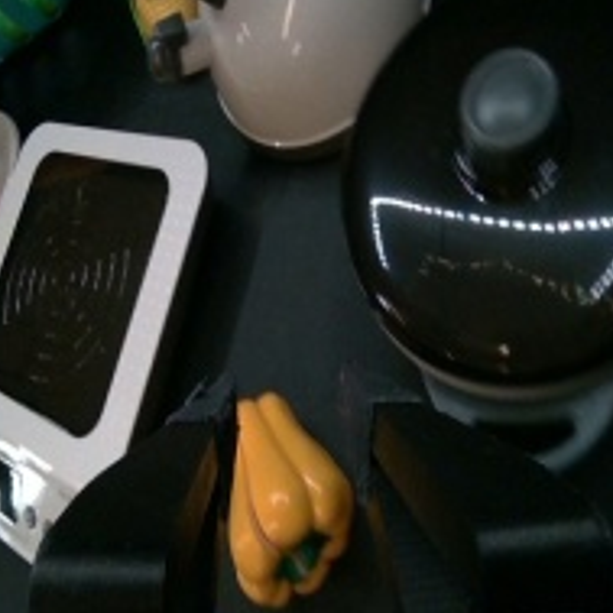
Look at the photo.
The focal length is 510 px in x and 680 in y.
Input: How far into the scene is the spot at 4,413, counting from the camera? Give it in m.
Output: 0.264
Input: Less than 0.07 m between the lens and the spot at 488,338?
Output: nope
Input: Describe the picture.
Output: A gripper is around a yellow-orange pepper on a dark surface, with a white-framed device with a dark top, a pale rounded vessel and a black-lidded pot nearby.
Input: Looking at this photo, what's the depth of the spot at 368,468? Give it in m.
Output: 0.125
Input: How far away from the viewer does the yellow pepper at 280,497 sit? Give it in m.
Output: 0.186
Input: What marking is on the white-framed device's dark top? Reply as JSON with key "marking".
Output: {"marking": "concentric curved lines"}
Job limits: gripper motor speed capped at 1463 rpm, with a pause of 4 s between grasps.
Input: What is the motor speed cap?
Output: 1463 rpm
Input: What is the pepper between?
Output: The two gripper jaws
